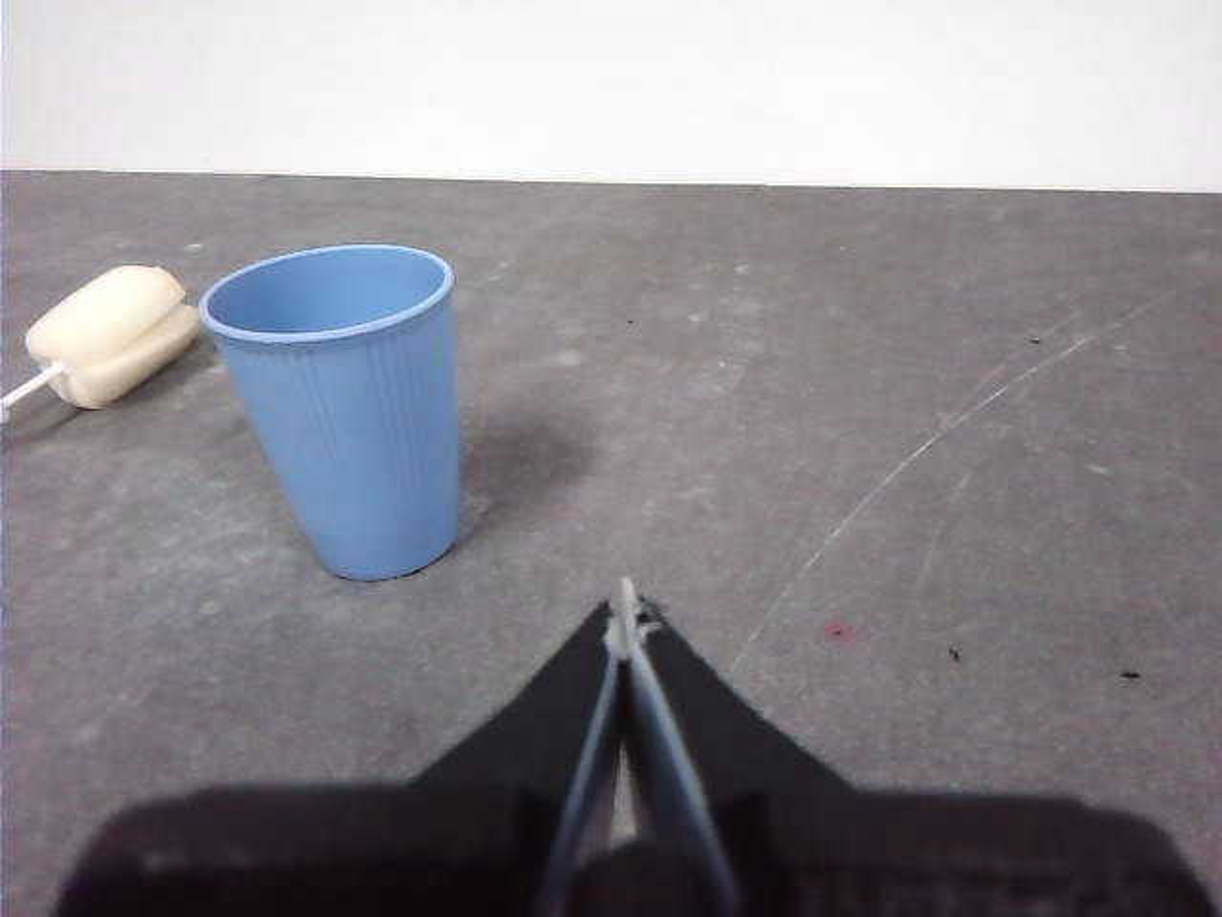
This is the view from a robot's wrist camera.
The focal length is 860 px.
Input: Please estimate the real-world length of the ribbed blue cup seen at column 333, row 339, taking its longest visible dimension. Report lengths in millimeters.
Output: 120
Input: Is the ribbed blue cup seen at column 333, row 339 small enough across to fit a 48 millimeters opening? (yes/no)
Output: no
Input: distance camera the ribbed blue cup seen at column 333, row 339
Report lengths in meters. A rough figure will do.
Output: 0.25
